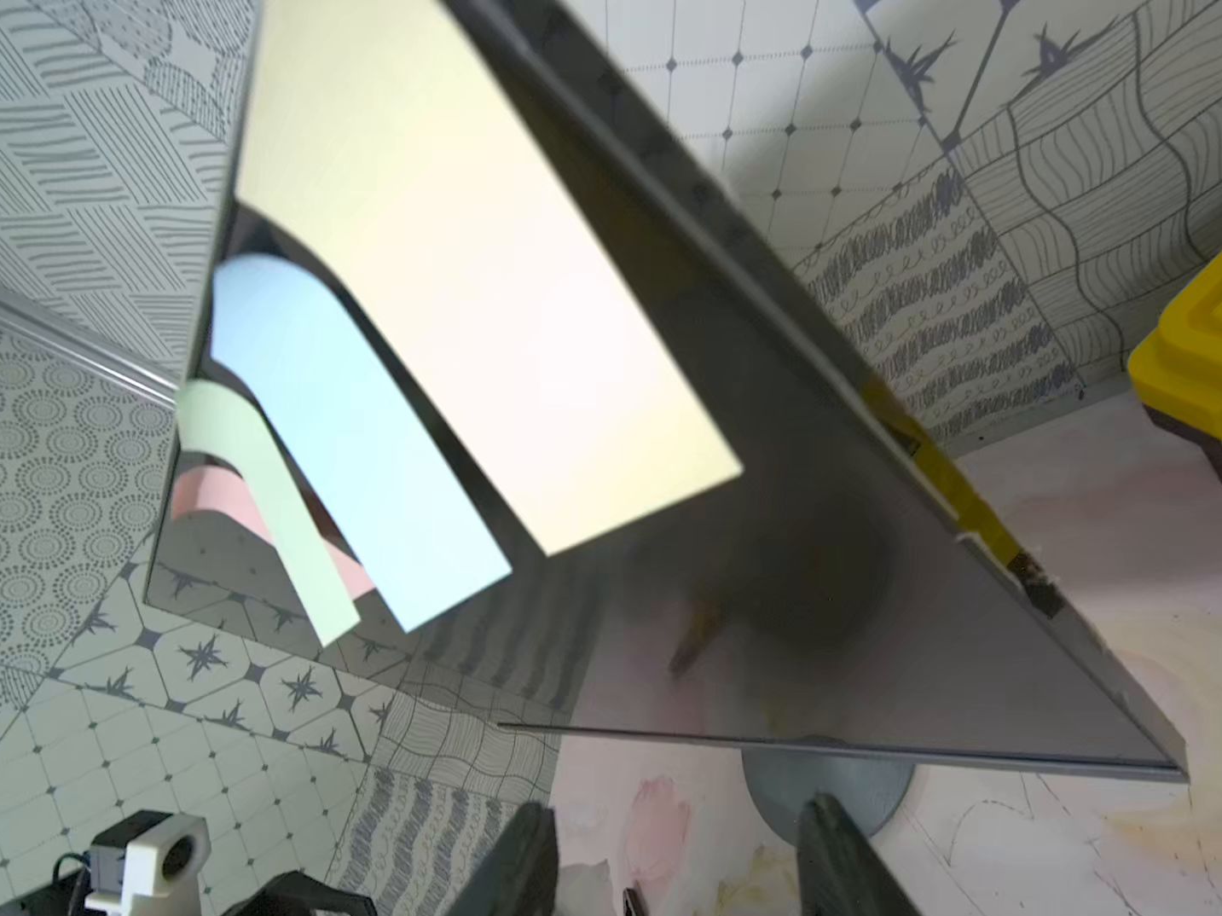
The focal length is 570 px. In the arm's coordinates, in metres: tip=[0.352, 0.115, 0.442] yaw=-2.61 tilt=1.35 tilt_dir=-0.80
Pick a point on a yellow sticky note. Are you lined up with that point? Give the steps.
Yellow sticky note: at (478, 309)
Going straight down, the gripper lands: below the image
Gap right in the image ≈ 0.022 m
Gap up in the image ≈ 0.050 m
Image right, in the arm's axes = (cos(yaw), sin(yaw)) = (cos(-2.61), sin(-2.61)) = (-0.862, -0.507)
Image up, in the arm's axes = (-sin(yaw), cos(yaw)) = (0.507, -0.862)
Move = gap right × image right + gap up × image up = 0.022 × (-0.862, -0.507) + 0.050 × (0.507, -0.862) = (0.006, -0.054) m
Target = tip + move = (0.352, 0.115) + (0.006, -0.054) = (0.358, 0.061) m
Distance to move = √(0.006² + (-0.054)²) = 0.054 m
Lined up (within 0.02 m)? 0.054 ≥ 0.02, so no
